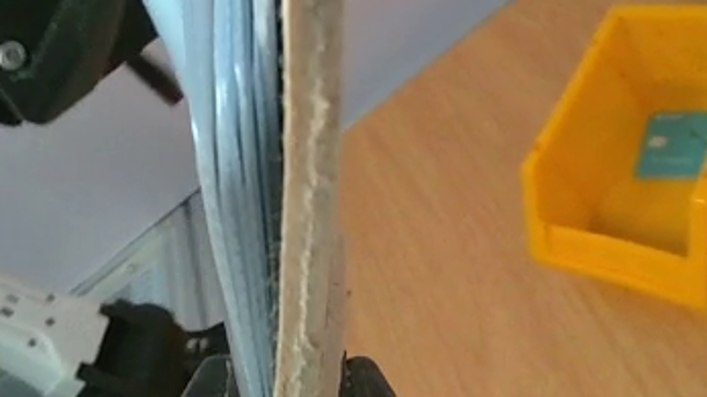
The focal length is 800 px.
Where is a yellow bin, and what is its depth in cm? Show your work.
Location: (659, 60)
Edges: (607, 277), (697, 6)
Apparent size = √((697 − 607)² + (277 − 6)²) = 286 px
Actual size ≈ 18.1 cm
Distance = focal length × actual size / apparent size = 800 × 18.1 / 286 = 50.6 cm
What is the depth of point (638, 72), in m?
0.557
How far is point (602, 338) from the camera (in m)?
0.491
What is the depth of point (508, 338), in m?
0.534
